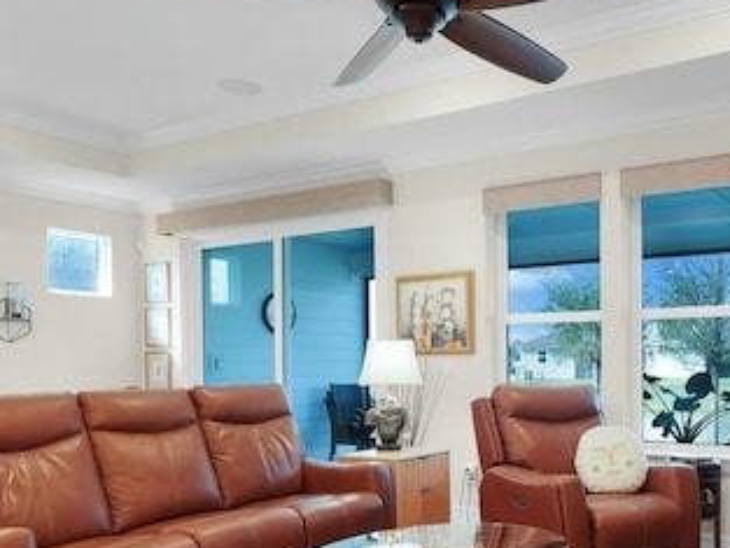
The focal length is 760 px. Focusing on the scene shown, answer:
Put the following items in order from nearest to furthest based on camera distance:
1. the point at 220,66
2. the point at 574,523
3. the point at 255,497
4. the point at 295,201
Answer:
1. the point at 574,523
2. the point at 255,497
3. the point at 220,66
4. the point at 295,201

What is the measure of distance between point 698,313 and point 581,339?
29.7 inches

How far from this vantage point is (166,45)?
4451 mm

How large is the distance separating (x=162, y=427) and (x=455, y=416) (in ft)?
6.76

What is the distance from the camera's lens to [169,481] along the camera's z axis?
138 inches

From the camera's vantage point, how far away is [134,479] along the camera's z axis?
3425 mm

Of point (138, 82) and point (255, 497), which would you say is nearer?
point (255, 497)

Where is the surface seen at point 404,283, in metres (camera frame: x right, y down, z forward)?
(0.29, 0.08, 5.35)

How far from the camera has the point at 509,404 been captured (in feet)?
13.1

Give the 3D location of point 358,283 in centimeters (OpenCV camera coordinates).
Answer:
(-3, 10, 655)

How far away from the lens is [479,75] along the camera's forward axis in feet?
14.2

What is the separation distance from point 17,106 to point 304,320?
2.39m

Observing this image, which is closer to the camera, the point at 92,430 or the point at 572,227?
the point at 92,430

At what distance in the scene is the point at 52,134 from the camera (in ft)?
19.1

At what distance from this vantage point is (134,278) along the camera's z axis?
7019 mm

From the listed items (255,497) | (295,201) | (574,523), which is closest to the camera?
(574,523)

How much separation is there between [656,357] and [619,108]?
1459 millimetres

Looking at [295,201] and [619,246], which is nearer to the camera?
[619,246]

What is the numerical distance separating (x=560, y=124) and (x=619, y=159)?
0.41 m

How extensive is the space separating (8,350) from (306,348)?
215cm

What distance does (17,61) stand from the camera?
15.7 feet

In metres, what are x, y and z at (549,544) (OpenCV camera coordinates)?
(0.67, 0.99, 2.61)

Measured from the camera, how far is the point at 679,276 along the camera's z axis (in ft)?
14.1
